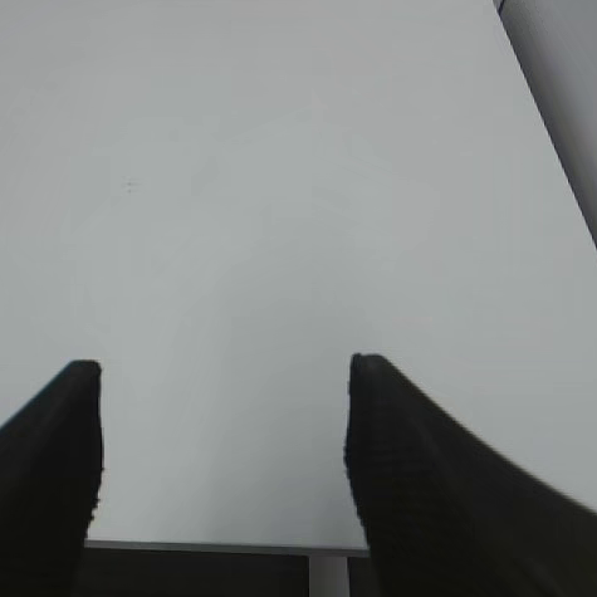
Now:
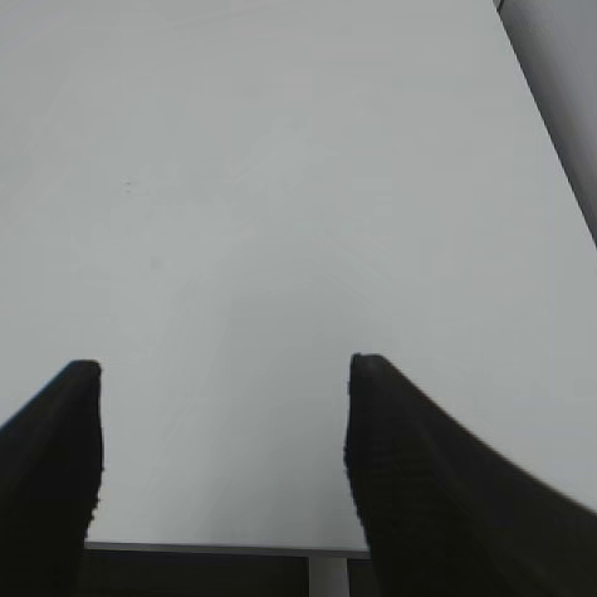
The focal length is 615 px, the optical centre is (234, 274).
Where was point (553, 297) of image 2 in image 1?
[553, 297]
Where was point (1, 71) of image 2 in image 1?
[2, 70]
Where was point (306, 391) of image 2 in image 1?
[307, 391]
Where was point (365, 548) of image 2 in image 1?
[365, 547]
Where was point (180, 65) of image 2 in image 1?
[181, 65]
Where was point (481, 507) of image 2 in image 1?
on the gripper
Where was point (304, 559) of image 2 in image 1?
[305, 558]
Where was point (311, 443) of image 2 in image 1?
[312, 442]
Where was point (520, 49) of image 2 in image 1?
[520, 50]
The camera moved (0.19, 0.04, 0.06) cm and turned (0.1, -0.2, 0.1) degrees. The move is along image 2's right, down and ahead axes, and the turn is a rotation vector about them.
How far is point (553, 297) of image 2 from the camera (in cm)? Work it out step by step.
In image 1: (553, 297)
Lens distortion: small
With the camera's turn undone = (553, 297) rotated by (-0.1, 0.2, -0.1) degrees = (556, 298)
Parallax in x = 556 - 553 = 3 px, too small to triangulate
Depth ≈ 39.8 cm
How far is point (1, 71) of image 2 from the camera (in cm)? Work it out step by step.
In image 1: (2, 70)
Lens distortion: small
With the camera's turn undone = (2, 70) rotated by (-0.1, 0.2, -0.1) degrees = (4, 72)
Parallax in x = 4 - 1 = 3 px, too small to triangulate
Depth ≈ 55.1 cm
